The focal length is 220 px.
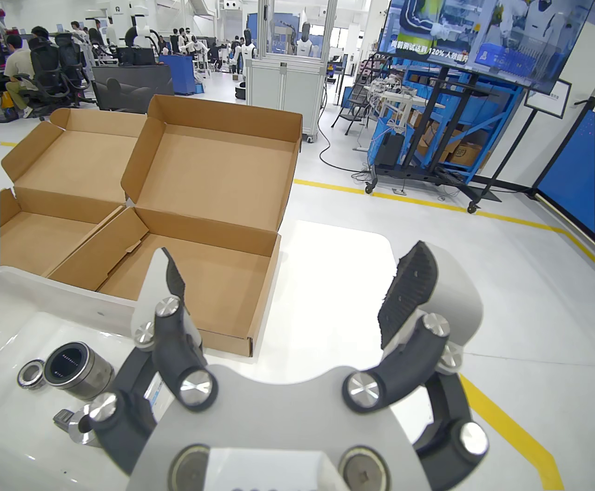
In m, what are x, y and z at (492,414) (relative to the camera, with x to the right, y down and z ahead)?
(0.796, 0.718, 0.795)

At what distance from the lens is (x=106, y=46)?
10.080 feet

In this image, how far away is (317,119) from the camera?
278.0 cm

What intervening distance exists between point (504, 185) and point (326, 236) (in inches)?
122.94

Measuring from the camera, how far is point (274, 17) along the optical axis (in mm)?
2331

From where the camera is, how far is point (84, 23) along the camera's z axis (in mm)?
3032

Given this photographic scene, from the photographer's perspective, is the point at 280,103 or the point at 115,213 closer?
the point at 115,213

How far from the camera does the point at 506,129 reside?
2081 millimetres

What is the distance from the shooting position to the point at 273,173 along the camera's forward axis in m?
0.458

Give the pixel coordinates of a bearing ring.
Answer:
(30, 374)

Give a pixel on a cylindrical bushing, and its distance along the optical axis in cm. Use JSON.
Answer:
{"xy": [76, 364], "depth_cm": 24.5}

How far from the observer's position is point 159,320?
0.078m

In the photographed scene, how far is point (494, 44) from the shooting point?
4.485ft

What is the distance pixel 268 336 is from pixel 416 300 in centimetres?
31.4

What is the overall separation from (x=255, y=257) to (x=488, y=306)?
56.71 inches

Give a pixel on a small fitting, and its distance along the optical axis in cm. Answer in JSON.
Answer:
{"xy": [79, 420], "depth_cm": 20.8}

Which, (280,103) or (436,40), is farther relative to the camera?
(280,103)

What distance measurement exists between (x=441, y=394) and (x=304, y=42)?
3.475 m

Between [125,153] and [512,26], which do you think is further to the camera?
[512,26]

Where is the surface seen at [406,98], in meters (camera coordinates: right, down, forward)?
(0.945, -1.141, 1.799)
